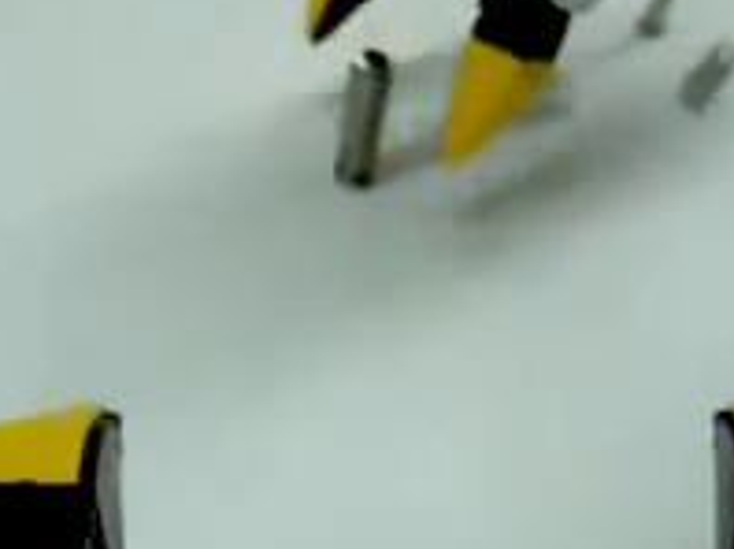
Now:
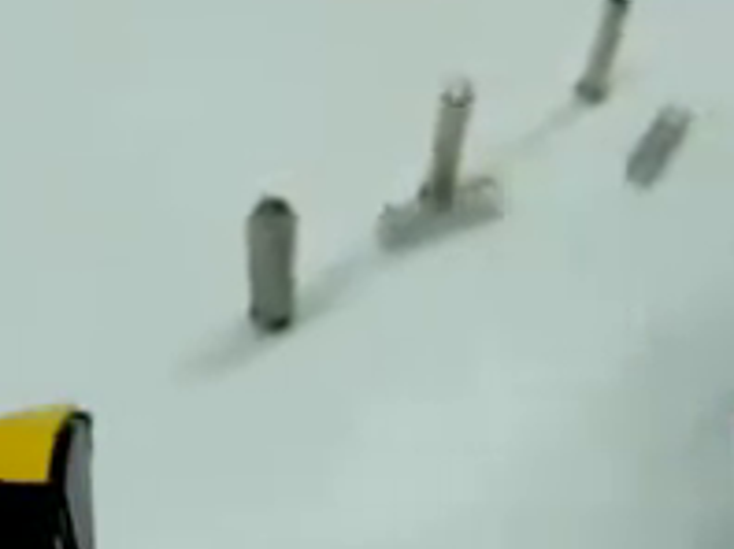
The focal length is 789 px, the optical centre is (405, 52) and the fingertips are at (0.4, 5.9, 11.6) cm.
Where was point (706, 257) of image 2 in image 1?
out of view
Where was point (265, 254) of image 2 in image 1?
[357, 106]
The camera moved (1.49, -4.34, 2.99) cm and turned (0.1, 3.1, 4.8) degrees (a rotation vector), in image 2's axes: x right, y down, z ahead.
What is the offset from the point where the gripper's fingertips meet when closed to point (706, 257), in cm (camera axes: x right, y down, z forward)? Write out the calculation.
Same point in image 1: out of view, so can't triangulate
Depth by eye ≈ 31.0 cm
Right of the camera ≈ 12.8 cm
Down from the camera ≈ 8.7 cm
From the fingertips = (right, down, depth) - fingertips = (12.8, 8.7, 31.0) - (0.4, 5.9, 11.6) = (12.4, 2.8, 19.4) cm
Between the fingers? no
